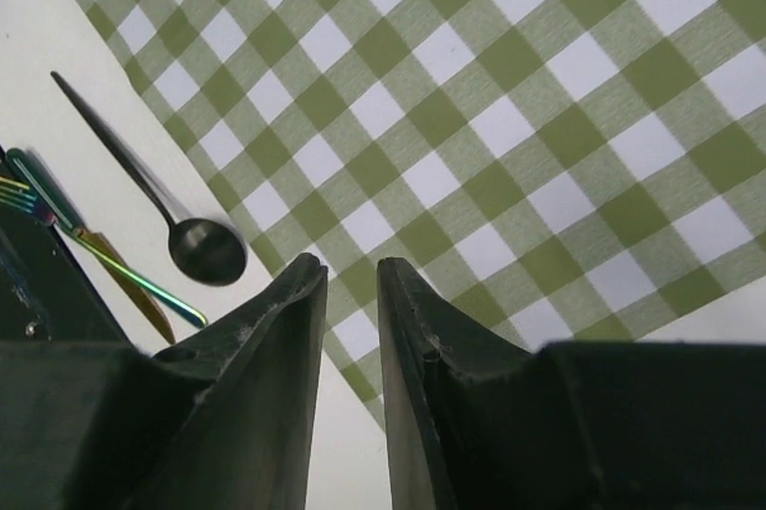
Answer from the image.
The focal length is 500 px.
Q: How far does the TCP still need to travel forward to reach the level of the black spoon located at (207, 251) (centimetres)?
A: Something like 10.2cm.
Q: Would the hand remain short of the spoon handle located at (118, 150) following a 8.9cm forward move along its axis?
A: yep
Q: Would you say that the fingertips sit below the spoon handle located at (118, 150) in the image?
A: Yep.
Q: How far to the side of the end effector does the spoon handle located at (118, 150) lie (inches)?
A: That's 6.5in left.
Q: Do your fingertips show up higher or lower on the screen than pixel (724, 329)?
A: The fingertips are higher in the 2D image.
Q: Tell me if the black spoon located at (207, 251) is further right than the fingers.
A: nope
